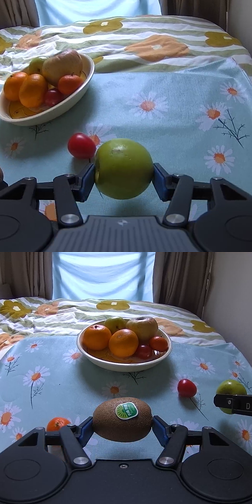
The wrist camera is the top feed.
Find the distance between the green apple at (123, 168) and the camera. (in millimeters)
119 millimeters
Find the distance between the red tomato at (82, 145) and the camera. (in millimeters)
206 millimeters
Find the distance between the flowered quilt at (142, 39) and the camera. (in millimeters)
837 millimeters
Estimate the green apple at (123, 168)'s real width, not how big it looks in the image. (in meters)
0.042 meters
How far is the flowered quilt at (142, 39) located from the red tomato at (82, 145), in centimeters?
79.3 centimeters
